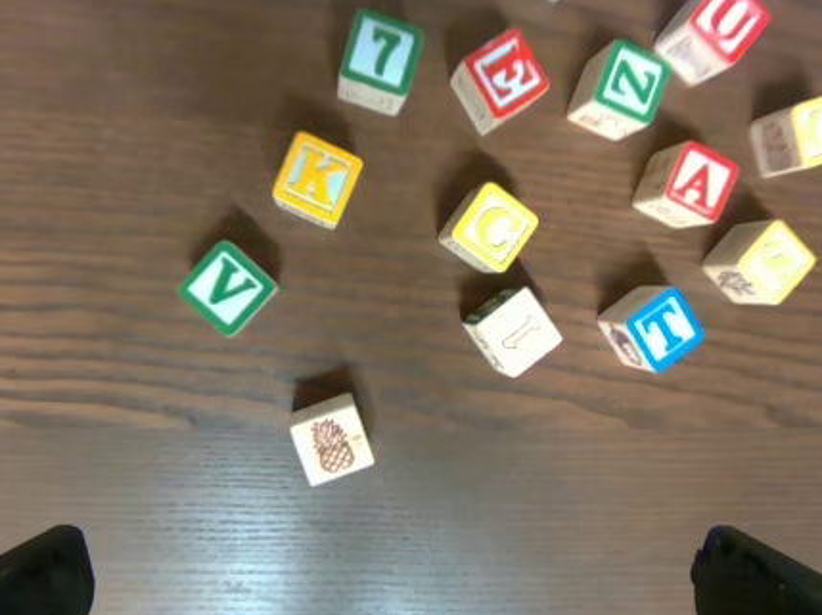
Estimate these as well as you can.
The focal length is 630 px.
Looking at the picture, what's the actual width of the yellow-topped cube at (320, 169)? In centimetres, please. 2.9cm
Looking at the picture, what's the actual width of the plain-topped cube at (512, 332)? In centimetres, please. 3.4cm
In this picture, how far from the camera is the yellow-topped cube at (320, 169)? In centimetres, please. 26.2cm.
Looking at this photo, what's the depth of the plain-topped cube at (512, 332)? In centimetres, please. Maybe 27.8cm.
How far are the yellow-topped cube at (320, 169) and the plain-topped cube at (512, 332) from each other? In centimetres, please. Best guess: 10.9cm.
